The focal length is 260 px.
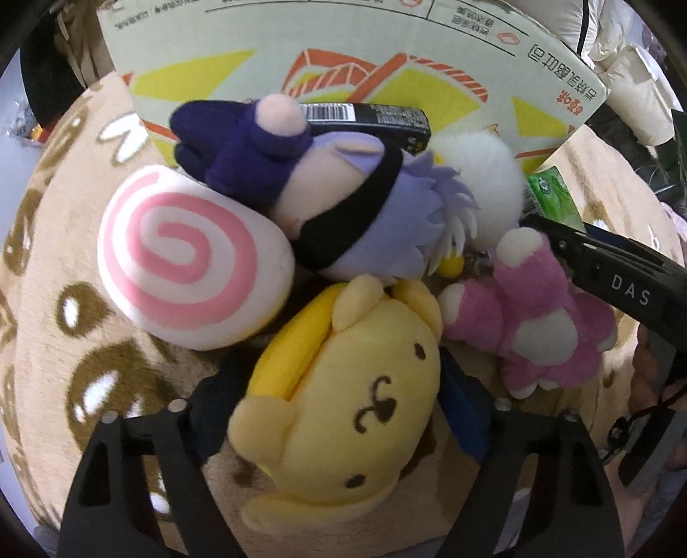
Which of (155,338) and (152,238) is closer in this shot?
(152,238)

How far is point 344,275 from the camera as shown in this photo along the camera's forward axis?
0.092 meters

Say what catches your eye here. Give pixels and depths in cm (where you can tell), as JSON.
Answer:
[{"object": "white fluffy plush", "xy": [481, 180], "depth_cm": 9.4}, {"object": "small black carton", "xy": [374, 120], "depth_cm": 9.2}, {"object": "tan fleece blanket", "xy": [56, 266]}, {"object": "pink bear plush", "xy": [536, 326], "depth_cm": 8.9}, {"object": "purple-haired doll", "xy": [343, 206], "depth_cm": 7.8}, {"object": "pink-and-white swirl plush", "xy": [189, 258], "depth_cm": 7.0}]

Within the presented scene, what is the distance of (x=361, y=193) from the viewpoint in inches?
3.00

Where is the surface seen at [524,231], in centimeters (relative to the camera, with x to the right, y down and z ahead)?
(7.0, -1.9, 8.2)

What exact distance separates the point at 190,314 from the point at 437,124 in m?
0.138

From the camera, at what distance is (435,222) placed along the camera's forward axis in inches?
3.28

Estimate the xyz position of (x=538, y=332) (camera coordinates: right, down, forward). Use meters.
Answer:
(0.086, 0.023, 0.089)

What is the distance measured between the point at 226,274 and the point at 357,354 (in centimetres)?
4.4

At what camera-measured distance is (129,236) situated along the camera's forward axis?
0.219 feet

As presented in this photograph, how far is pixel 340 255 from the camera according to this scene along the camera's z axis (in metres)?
0.086

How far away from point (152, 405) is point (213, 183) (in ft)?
0.366

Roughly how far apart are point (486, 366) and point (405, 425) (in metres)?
0.080

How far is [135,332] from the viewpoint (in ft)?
0.340

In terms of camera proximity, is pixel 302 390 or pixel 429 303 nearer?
pixel 302 390

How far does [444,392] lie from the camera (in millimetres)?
93

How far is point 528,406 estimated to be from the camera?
0.120 metres

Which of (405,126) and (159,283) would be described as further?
(405,126)
